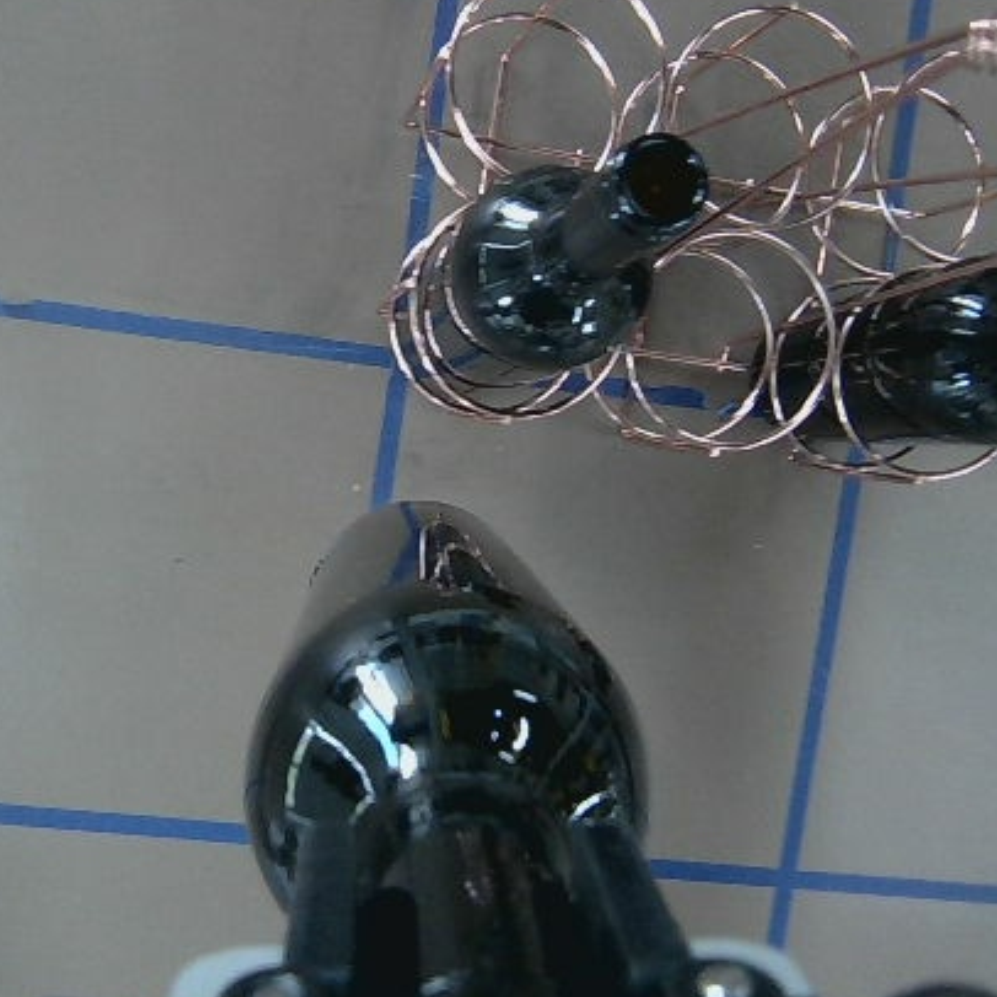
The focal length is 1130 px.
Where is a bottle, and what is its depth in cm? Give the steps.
Position in the image: (553, 251)
Opposite edges: (558, 169), (611, 345)
Apparent size = √((611 − 558)² + (345 − 169)²) = 184 px
Actual size ≈ 6.2 cm
Depth = focal length × actual size / apparent size = 1130 × 6.2 / 184 = 38.1 cm
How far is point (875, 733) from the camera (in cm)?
58.6
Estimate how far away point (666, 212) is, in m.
0.29
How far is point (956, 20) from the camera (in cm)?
56.7
